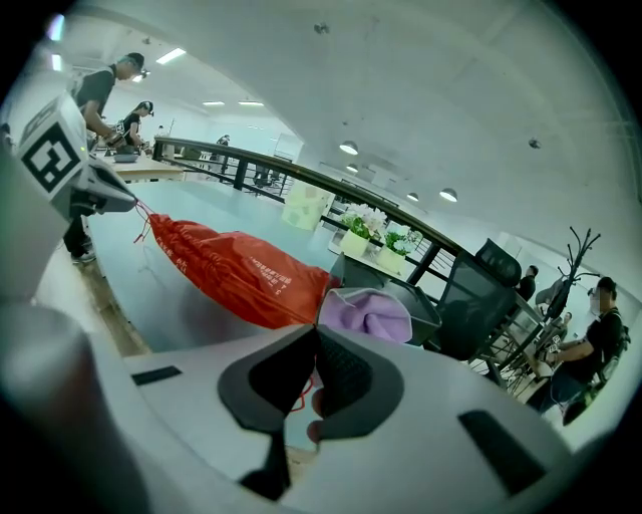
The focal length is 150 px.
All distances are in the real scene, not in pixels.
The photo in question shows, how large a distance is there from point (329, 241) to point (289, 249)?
0.20 metres

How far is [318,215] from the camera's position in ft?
2.14

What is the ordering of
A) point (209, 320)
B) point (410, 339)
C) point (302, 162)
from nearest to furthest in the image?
1. point (209, 320)
2. point (410, 339)
3. point (302, 162)

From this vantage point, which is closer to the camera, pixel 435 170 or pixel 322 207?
pixel 322 207

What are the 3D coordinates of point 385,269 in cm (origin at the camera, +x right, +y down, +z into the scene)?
(25.1, 6.8, 54.0)

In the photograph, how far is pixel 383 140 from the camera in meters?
3.66

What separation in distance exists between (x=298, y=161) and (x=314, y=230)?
5.23 meters

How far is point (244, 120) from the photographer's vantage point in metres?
3.78

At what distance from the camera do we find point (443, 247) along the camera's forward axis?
0.76m

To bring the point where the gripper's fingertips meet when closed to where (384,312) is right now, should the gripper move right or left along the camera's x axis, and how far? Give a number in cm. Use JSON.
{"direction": "right", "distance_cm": 11.0}

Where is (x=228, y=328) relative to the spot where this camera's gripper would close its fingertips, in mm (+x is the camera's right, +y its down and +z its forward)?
(-114, 50, 63)

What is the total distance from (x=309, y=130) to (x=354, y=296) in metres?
5.42

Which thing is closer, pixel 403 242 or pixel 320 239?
pixel 403 242

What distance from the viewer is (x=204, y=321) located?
160 millimetres

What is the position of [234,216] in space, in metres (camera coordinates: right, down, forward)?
(-0.301, -0.125, 0.487)

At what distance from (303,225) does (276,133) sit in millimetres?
5455

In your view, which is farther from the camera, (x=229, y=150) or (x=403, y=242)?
(x=229, y=150)

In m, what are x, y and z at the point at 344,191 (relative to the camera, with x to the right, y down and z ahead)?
(0.139, -0.332, 0.791)

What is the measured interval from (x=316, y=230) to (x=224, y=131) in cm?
600.3

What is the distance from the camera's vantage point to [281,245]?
0.44 metres

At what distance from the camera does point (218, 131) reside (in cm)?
373.7

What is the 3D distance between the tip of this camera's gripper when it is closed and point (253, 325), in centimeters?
13.1

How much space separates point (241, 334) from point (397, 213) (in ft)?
2.79

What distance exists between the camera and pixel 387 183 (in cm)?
538.9

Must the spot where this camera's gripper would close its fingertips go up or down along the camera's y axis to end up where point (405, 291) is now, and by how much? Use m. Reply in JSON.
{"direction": "down", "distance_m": 0.042}

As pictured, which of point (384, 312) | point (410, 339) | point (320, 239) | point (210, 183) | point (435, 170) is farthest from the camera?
point (435, 170)

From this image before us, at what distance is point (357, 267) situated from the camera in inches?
13.05
